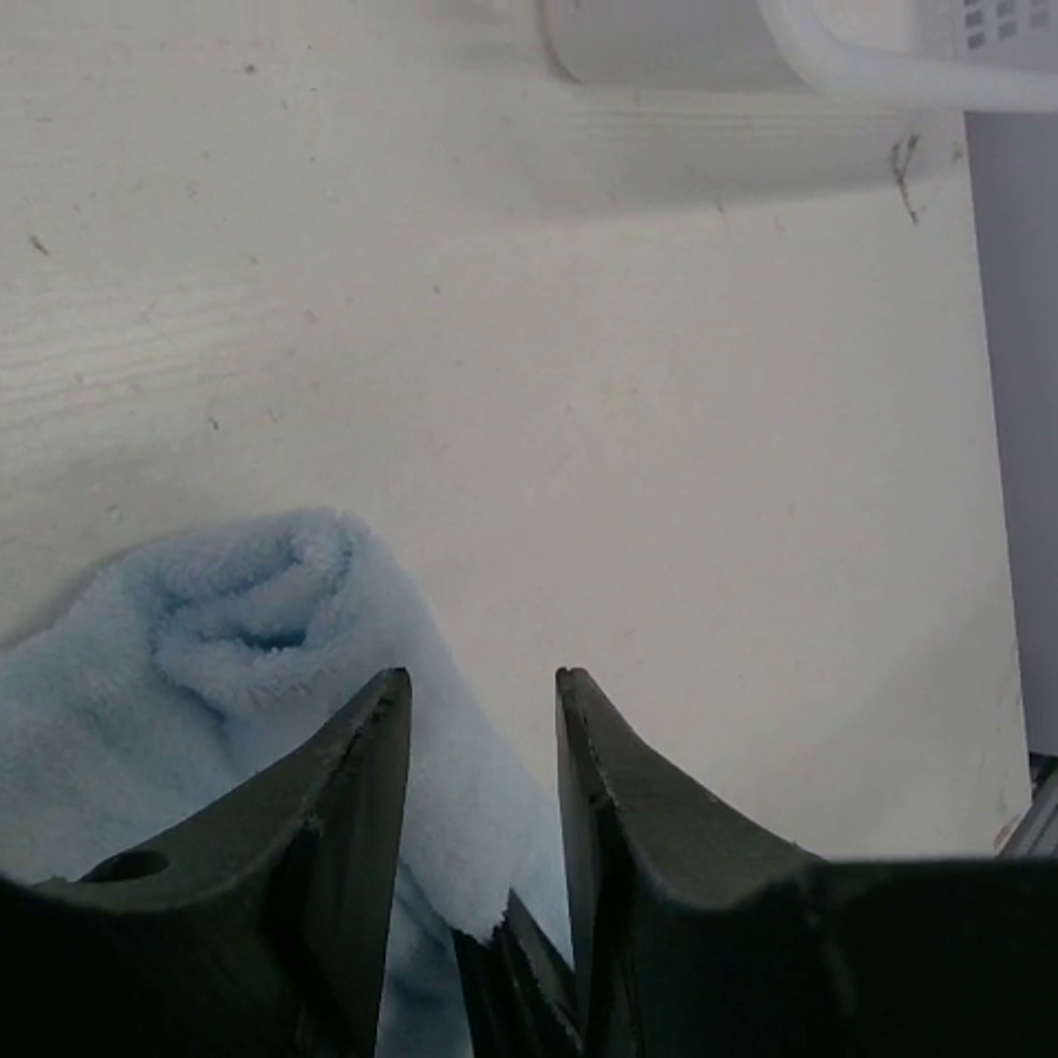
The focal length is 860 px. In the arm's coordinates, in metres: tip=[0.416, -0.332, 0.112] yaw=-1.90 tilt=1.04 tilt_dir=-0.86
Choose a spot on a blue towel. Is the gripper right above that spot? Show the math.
Blue towel: pixel (217, 644)
Spot straight below the gripper: (250, 629)
Error right in the image: about -0.022 m
Error up in the image: about 0.001 m
Image right, in the arm's axes = (cos(yaw), sin(yaw)) = (cos(-1.90), sin(-1.90)) = (-0.323, -0.946)
Image up, in the arm's axes = (-sin(yaw), cos(yaw)) = (0.946, -0.323)
Move = error right * image right + error up * image up = -0.022 * (-0.323, -0.946) + 0.001 * (0.946, -0.323) = (0.008, 0.020) m
Target = tip + move = (0.416, -0.332) + (0.008, 0.020) = (0.424, -0.312) m
Length of the move = sqrt(0.008^2 + 0.020^2) = 0.022 m
Lined up (within 0.02 m)? 0.022 >= 0.02, so no
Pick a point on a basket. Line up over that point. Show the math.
Basket: pixel (721, 54)
Spot straight below the gripper: (250, 629)
Error right in the image: about 0.098 m
Error up in the image: about 0.155 m
Image right, in the arm's axes = (cos(yaw), sin(yaw)) = (cos(-1.90), sin(-1.90)) = (-0.323, -0.946)
Image up, in the arm's axes = (-sin(yaw), cos(yaw)) = (0.946, -0.323)
Move = error right * image right + error up * image up = 0.098 * (-0.323, -0.946) + 0.155 * (0.946, -0.323) = (0.115, -0.143) m
Target = tip + move = (0.416, -0.332) + (0.115, -0.143) = (0.531, -0.475) m
Length of the move = sqrt(0.115^2 + (-0.143)^2) = 0.184 m
Lined up before moving (within 0.02 m)? 0.184 >= 0.02, so no
